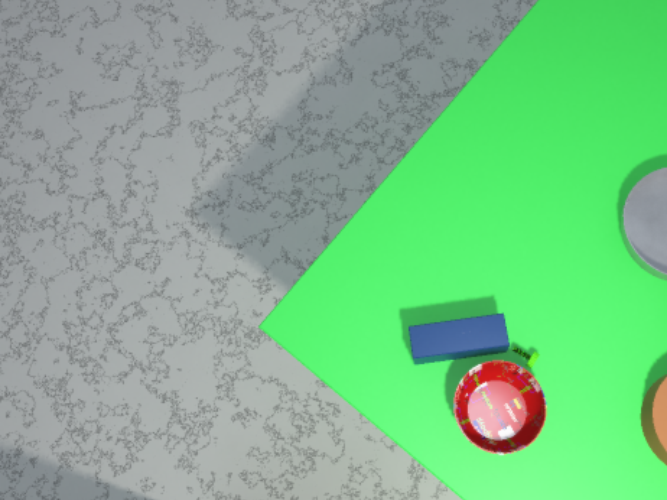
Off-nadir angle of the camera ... 19°
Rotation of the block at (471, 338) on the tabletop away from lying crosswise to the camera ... 6°
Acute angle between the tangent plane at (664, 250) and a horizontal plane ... 0°
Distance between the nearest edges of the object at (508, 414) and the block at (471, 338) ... 1.4cm
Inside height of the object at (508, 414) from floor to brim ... 4.1cm
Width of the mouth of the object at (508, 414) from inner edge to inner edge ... 9.5cm
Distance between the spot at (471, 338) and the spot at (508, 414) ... 9.7cm
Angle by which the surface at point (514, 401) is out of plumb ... 89°
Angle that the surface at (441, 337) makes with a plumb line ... 90°
